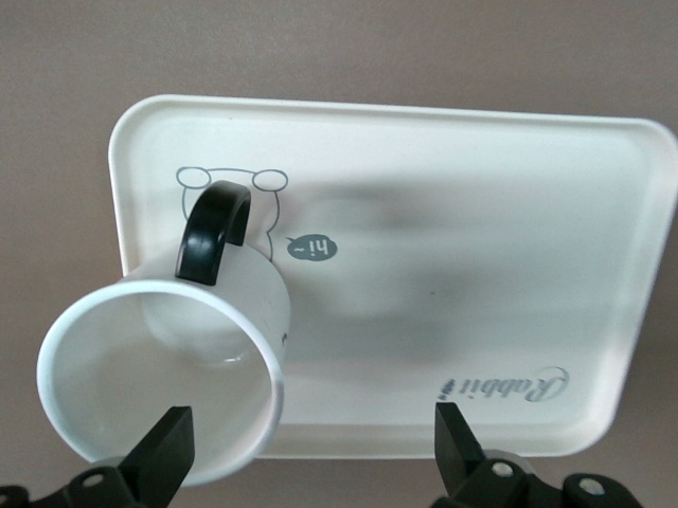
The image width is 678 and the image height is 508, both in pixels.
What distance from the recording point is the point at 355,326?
0.251 meters

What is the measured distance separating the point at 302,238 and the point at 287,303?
0.038 m

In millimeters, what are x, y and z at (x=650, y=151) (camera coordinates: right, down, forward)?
(171, -59, 225)

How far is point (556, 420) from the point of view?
0.921 ft

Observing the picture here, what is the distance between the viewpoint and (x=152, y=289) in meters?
0.153

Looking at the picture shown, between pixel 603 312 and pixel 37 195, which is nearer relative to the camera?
pixel 37 195

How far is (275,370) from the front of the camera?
0.535 feet

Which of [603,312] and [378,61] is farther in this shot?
[603,312]

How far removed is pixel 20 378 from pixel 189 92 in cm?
20.8

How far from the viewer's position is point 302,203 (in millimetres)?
226

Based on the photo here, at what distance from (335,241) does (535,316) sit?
0.133 metres

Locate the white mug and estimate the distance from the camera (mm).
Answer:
[159,381], 218 mm

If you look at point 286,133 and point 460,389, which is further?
point 460,389

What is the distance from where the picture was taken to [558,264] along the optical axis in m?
0.244

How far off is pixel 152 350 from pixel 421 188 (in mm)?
175

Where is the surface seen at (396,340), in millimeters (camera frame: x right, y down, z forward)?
(34, 51, 255)

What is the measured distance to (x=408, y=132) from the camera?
0.218 metres

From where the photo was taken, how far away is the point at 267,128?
0.214m
